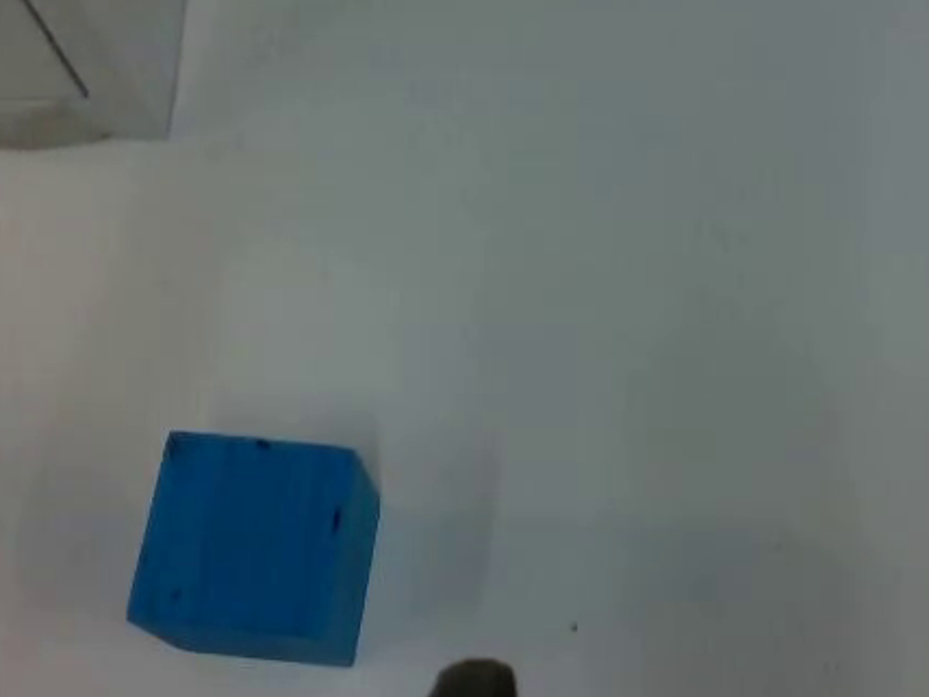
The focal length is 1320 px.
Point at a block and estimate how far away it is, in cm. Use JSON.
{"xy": [255, 546], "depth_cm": 33.6}
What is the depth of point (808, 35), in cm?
45.1
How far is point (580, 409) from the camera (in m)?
0.403
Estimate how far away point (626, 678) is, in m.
0.372
